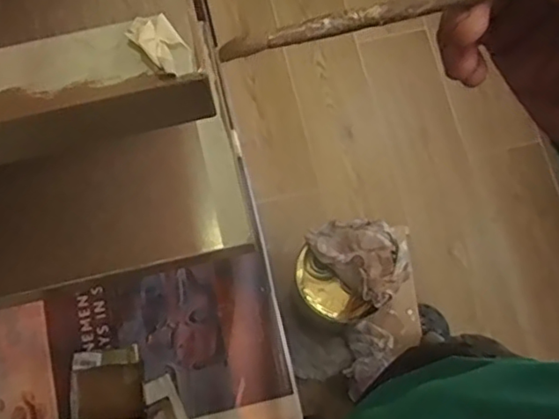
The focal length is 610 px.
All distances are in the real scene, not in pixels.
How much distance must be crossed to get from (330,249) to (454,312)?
643mm

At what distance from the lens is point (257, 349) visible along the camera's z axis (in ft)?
2.241

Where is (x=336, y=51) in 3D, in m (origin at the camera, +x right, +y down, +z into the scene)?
(0.158, -0.437, 1.678)

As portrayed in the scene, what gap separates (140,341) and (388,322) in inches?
23.41

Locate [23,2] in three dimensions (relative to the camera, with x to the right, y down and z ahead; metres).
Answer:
(-0.088, -0.072, 0.211)

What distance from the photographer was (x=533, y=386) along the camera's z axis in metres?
0.432

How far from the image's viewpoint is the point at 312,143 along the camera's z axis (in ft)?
5.060

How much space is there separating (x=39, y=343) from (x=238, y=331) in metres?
0.226

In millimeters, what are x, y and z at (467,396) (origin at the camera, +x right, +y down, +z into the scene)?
(148, 147, 476)

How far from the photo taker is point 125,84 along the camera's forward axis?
0.204 m

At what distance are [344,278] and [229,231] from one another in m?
0.524

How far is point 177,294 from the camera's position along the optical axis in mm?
706

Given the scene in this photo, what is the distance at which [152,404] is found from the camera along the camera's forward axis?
669mm

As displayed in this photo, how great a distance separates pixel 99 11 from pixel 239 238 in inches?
11.35

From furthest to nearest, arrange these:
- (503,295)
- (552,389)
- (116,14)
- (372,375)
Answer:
(503,295), (372,375), (552,389), (116,14)

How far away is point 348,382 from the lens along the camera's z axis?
1101 millimetres

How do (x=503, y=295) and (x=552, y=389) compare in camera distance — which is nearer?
(x=552, y=389)

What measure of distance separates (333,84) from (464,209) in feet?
1.637

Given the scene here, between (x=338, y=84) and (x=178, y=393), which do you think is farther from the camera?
(x=338, y=84)

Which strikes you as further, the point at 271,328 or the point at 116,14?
the point at 271,328

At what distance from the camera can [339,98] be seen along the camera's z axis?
5.529 ft

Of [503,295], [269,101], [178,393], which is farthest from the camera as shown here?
[269,101]

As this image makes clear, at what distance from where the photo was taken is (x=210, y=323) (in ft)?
2.289
